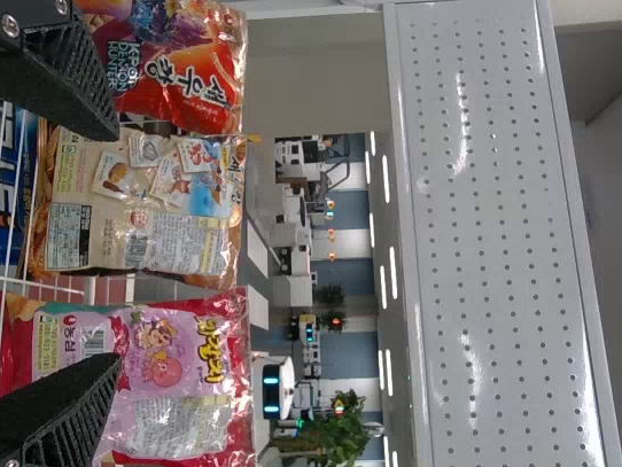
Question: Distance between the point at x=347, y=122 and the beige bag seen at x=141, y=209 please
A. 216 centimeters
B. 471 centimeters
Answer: A.

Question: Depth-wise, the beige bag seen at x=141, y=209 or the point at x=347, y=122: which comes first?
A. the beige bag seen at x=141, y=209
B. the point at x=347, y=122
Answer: A.

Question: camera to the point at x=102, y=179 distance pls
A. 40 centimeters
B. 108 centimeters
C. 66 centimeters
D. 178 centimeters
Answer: A.

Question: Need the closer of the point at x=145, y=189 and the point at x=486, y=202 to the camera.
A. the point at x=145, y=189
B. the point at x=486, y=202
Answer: A.

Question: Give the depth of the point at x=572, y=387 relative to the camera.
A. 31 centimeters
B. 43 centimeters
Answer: B.

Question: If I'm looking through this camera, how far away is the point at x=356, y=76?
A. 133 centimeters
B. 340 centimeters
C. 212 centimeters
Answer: C.

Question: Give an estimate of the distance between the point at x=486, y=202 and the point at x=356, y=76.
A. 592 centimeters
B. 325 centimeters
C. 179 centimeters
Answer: C.

